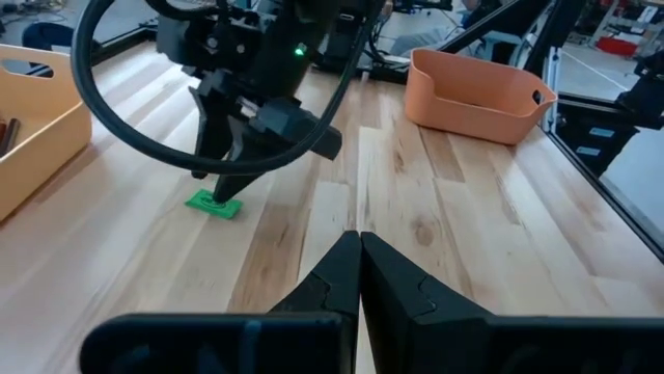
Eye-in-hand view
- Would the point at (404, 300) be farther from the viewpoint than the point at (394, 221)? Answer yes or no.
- No.
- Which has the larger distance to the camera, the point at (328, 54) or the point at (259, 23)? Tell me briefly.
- I think the point at (328, 54).
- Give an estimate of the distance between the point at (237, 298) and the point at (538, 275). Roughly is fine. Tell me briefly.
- It comes to 0.26 m.
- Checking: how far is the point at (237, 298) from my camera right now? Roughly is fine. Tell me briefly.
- Maybe 0.23 m.
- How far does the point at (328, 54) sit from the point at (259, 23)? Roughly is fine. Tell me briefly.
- Roughly 0.42 m in a straight line.
